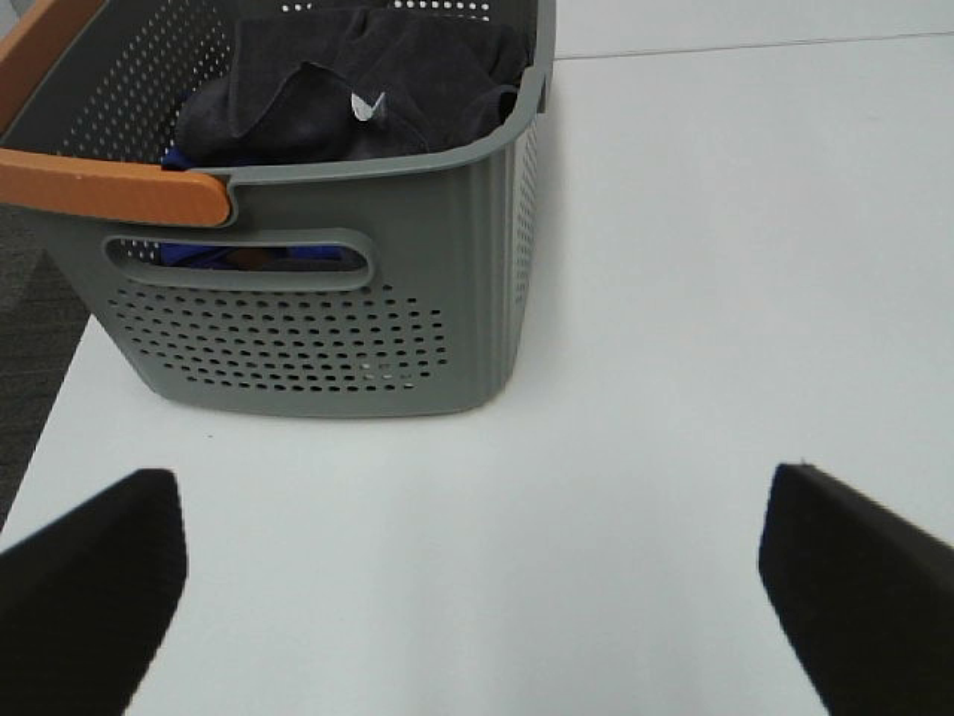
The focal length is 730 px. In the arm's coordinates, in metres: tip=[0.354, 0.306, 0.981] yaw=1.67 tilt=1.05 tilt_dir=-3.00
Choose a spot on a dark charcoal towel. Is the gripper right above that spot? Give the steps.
Dark charcoal towel: at (358, 82)
Where the gripper would land: below the picture
Error right in the picture ≈ -0.082 m
Error up in the picture ≈ 0.375 m
Picture right, in the arm's axes = (cos(yaw), sin(yaw)) = (cos(1.67), sin(1.67)) = (-0.099, 0.995)
Picture up, in the arm's axes = (-sin(yaw), cos(yaw)) = (-0.995, -0.099)
Move = error right · picture right + error up · picture up = -0.082 · (-0.099, 0.995) + 0.375 · (-0.995, -0.099) = (-0.365, -0.119) m
New position = tip + move = (0.354, 0.306) + (-0.365, -0.119) = (-0.011, 0.187) m
Distance to move = √((-0.365)² + (-0.119)²) = 0.384 m
Lined up (within 0.02 m)? 0.384 ≥ 0.02, so no
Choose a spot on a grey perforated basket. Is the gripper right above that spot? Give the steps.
Grey perforated basket: at (433, 254)
Where the gripper would land: below the picture
Error right in the picture ≈ -0.024 m
Error up in the picture ≈ 0.177 m
Picture right, in the arm's axes = (cos(yaw), sin(yaw)) = (cos(1.67), sin(1.67)) = (-0.099, 0.995)
Picture up, in the arm's axes = (-sin(yaw), cos(yaw)) = (-0.995, -0.099)
Move = error right · picture right + error up · picture up = -0.024 · (-0.099, 0.995) + 0.177 · (-0.995, -0.099) = (-0.174, -0.041) m
New position = tip + move = (0.354, 0.306) + (-0.174, -0.041) = (0.180, 0.265) m
Distance to move = √((-0.174)² + (-0.041)²) = 0.179 m
Lined up (within 0.02 m)? 0.179 ≥ 0.02, so no
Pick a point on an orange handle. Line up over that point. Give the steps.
Orange handle: at (112, 188)
Where the gripper would land: below the picture
Error right in the picture ≈ -0.147 m
Error up in the picture ≈ 0.176 m
Picture right, in the arm's axes = (cos(yaw), sin(yaw)) = (cos(1.67), sin(1.67)) = (-0.099, 0.995)
Picture up, in the arm's axes = (-sin(yaw), cos(yaw)) = (-0.995, -0.099)
Move = error right · picture right + error up · picture up = -0.147 · (-0.099, 0.995) + 0.176 · (-0.995, -0.099) = (-0.161, -0.164) m
New position = tip + move = (0.354, 0.306) + (-0.161, -0.164) = (0.193, 0.142) m
Distance to move = √((-0.161)² + (-0.164)²) = 0.230 m
Lined up before the move (within 0.02 m)? 0.230 ≥ 0.02, so no
